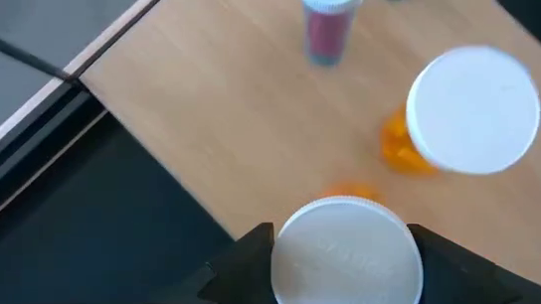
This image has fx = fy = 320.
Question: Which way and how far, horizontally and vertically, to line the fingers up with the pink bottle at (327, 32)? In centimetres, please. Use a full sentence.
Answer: The alignment correction needed for the pink bottle at (327, 32) in the end effector's frame is 0.3 cm to the left and 7.0 cm up.

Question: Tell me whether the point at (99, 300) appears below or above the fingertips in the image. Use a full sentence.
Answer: The point at (99, 300) appears below the fingertips in the image.

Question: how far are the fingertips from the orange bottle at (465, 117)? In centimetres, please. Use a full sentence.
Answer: The orange bottle at (465, 117) sits 6.1 cm from the gripper's fingertips.

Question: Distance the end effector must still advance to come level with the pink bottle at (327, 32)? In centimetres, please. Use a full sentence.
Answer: The pink bottle at (327, 32) lies ahead of the gripper tips, along the gripper axis, by 6.4 cm.

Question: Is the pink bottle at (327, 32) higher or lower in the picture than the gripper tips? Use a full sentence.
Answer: The pink bottle at (327, 32) is higher in the picture.

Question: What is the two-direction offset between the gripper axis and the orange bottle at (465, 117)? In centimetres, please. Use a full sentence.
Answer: The sideways and vertical offset from the gripper's axis to the orange bottle at (465, 117) is 4.4 cm to the right and 3.8 cm up.

